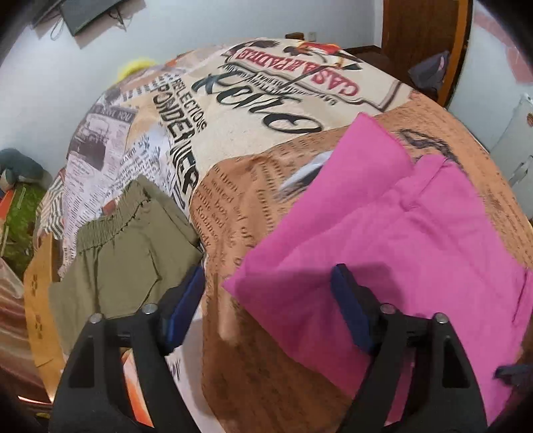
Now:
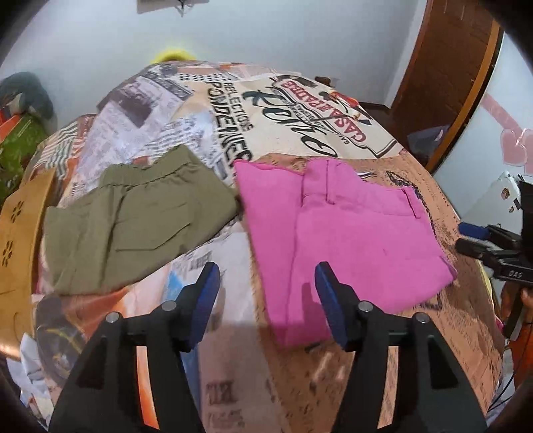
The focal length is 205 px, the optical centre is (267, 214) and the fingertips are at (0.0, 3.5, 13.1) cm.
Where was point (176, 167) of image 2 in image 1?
[134, 210]
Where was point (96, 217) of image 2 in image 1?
[81, 288]
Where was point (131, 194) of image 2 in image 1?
[102, 254]
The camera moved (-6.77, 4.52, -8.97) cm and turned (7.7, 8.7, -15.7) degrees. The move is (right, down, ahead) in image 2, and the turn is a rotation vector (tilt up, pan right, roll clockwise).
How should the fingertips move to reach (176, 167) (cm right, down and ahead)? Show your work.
Same point in image 1: (134, 210)
Lens distortion: too large to triangulate
Estimated depth ≈ 30.2 cm
Right of the camera ≈ -14.7 cm
Down from the camera ≈ -7.6 cm
From the fingertips = (right, down, depth) − fingertips = (-14.7, -7.6, 30.2) − (0.0, 3.5, 13.1) = (-14.7, -11.1, 17.1) cm
Would the fingertips close on that exact spot? no
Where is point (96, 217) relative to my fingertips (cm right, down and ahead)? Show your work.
Same point in image 1: (81, 288)
Lens distortion: too large to triangulate
Estimated depth ≈ 22.2 cm
Right of the camera ≈ -25.1 cm
Down from the camera ≈ 0.5 cm
From the fingertips = (right, down, depth) − fingertips = (-25.1, 0.5, 22.2) − (0.0, 3.5, 13.1) = (-25.1, -3.0, 9.1) cm
Would the fingertips close on that exact spot? no
